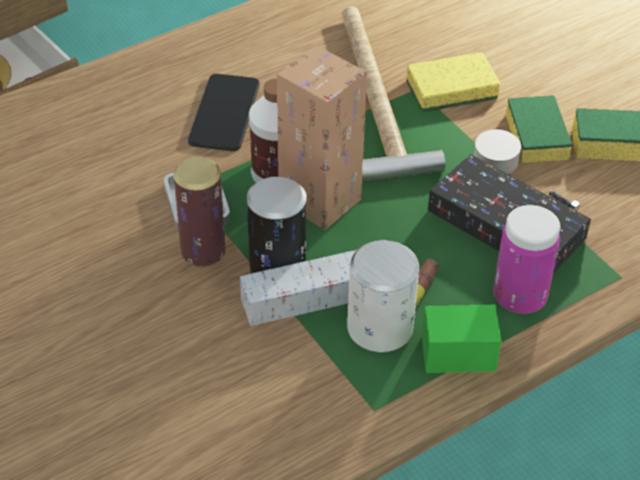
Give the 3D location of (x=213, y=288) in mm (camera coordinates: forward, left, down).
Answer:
(1500, 124, 56)

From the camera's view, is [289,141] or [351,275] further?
[289,141]

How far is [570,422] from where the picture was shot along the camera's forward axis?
2479 millimetres

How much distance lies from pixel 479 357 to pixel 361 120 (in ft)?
1.019

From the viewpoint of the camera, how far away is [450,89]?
1.708m

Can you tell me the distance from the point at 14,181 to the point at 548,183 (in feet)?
2.200

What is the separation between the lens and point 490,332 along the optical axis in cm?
138.8

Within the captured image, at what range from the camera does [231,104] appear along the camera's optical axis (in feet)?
5.619

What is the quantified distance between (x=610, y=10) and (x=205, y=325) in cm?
81.4

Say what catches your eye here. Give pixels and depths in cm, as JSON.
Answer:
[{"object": "box", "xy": [322, 132], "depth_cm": 145.6}, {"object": "sponge", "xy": [452, 82], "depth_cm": 171.8}]

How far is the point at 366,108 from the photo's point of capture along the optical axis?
172.3 centimetres

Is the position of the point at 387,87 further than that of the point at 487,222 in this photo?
Yes

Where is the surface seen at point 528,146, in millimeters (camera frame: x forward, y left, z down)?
(1632, -263, -118)

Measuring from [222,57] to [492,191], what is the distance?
0.458m

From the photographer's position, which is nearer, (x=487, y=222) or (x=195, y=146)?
(x=487, y=222)

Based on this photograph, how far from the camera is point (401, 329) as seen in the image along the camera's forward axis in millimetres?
1412

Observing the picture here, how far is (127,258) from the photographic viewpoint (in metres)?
1.531

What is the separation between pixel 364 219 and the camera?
1.579 meters
